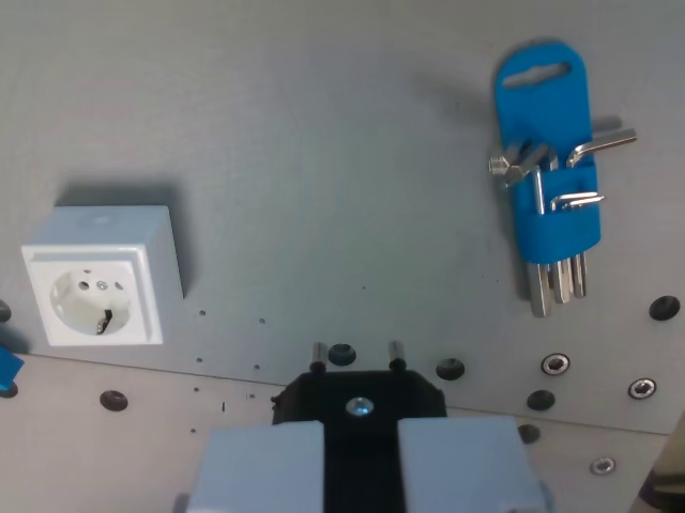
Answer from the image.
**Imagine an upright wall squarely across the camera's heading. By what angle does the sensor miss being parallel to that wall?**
61 degrees.

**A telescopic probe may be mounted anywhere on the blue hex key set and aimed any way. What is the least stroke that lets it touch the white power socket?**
16.7 centimetres.

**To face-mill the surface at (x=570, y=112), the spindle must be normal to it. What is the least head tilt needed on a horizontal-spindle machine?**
82 degrees.

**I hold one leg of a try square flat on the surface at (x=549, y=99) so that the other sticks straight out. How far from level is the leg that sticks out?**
82 degrees.

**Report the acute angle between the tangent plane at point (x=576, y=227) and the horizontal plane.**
22 degrees.

